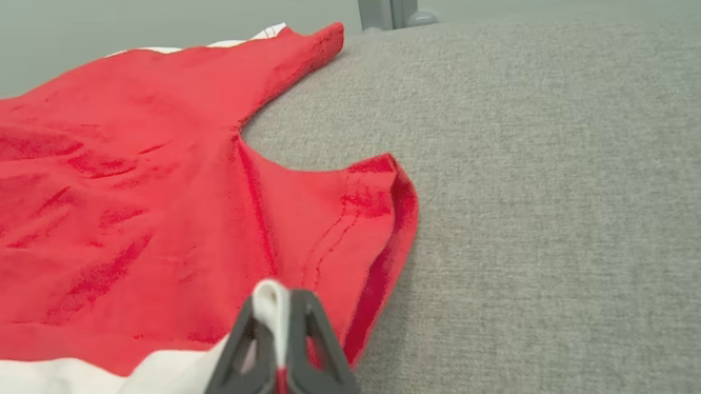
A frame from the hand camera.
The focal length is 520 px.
**Question:** So how far away from us is the surface at column 603, row 103 in this picture?
[A] 5.0 inches
[B] 8.9 inches
**Answer:** B

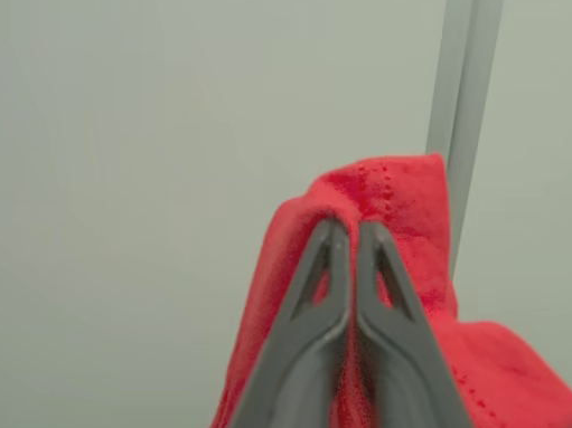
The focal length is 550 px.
**Question:** So how far away from us is the surface at column 35, row 83 in this picture?
[A] 33.1 inches
[B] 54.4 inches
[C] 20.1 inches
[D] 89.5 inches
**Answer:** C

